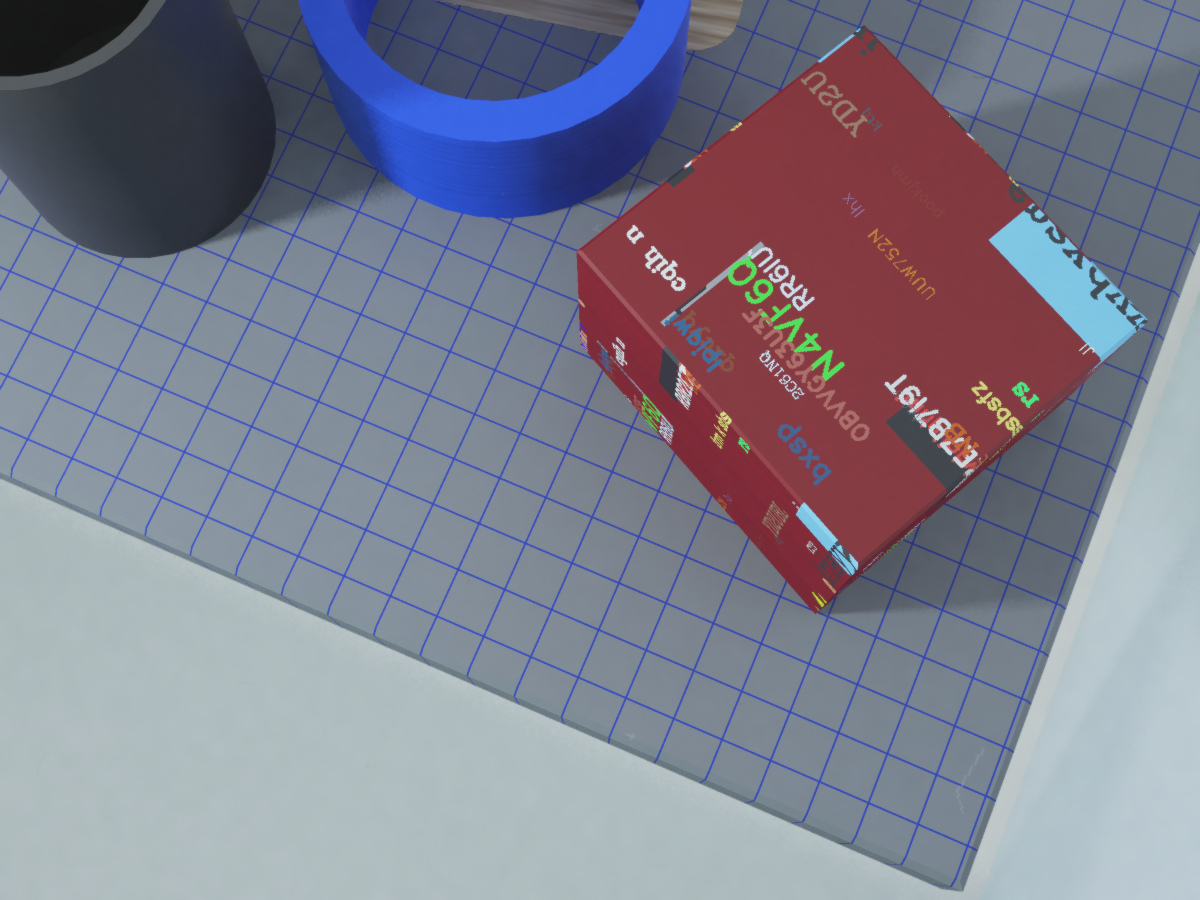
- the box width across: 10 cm
